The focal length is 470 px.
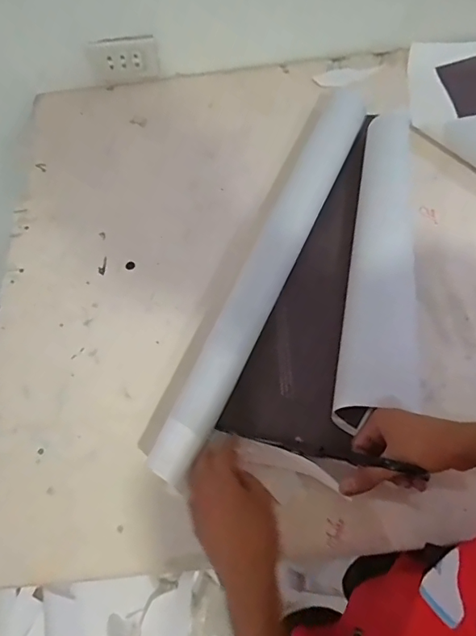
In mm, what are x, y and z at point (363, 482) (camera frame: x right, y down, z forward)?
(119, 157, 455)

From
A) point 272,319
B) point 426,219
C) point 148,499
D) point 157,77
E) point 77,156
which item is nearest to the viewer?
point 148,499

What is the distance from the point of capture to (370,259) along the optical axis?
0.599 metres

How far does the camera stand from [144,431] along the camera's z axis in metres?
0.553

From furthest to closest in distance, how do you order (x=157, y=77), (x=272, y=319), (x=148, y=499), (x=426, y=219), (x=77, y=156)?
(x=157, y=77) → (x=77, y=156) → (x=426, y=219) → (x=272, y=319) → (x=148, y=499)

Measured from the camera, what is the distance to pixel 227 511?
450mm

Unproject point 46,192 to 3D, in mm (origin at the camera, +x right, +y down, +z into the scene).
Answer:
(-307, -201, 735)

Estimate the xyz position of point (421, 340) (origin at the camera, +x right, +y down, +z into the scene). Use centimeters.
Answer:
(22.4, 2.7, 58.2)

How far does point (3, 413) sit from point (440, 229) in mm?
625

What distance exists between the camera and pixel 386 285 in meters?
0.597

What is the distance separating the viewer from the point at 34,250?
684 millimetres

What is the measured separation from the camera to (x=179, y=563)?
0.488m

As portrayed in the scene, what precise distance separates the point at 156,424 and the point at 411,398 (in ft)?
0.985

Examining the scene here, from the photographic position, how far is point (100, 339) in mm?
609

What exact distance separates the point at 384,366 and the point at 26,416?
1.439 ft

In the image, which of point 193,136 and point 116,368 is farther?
point 193,136

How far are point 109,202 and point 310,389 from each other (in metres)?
0.424

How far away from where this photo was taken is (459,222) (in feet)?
2.197

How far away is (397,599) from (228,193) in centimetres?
54.9

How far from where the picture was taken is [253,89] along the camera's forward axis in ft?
2.715

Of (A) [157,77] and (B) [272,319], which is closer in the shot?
(B) [272,319]

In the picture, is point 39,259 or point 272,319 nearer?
point 272,319

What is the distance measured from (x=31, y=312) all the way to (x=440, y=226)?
0.582 meters
